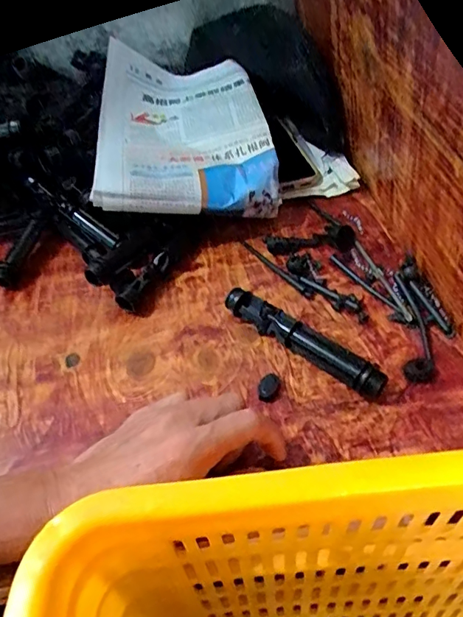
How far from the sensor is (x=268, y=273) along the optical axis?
44.5 cm

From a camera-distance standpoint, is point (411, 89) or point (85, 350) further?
point (85, 350)

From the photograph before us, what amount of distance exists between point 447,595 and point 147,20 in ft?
2.211

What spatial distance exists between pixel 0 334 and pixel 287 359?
0.258 meters

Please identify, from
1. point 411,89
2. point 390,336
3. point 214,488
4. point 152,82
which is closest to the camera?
point 214,488

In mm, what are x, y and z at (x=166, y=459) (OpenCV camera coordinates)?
(-38, 89, 279)

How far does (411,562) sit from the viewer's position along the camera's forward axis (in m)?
0.316

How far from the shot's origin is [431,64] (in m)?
0.304

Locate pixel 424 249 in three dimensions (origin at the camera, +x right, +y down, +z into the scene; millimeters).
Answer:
(164, -50, 402)

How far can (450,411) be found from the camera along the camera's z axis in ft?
1.111

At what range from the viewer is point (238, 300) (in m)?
0.403

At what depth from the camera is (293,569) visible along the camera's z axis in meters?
0.312

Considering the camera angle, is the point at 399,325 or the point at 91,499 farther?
the point at 399,325

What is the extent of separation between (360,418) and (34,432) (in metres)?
0.245

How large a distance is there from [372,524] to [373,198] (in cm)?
34.0

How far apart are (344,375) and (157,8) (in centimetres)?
50.6

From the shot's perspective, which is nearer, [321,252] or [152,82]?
[321,252]

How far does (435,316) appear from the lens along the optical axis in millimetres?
383

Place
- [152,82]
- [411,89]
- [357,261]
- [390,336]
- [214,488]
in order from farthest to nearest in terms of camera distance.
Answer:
1. [152,82]
2. [357,261]
3. [390,336]
4. [411,89]
5. [214,488]

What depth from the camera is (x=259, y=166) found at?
463mm

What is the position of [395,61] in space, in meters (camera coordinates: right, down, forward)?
(0.124, -0.187, 0.358)

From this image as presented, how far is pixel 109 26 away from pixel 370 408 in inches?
19.29

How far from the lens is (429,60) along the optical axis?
30.4 cm
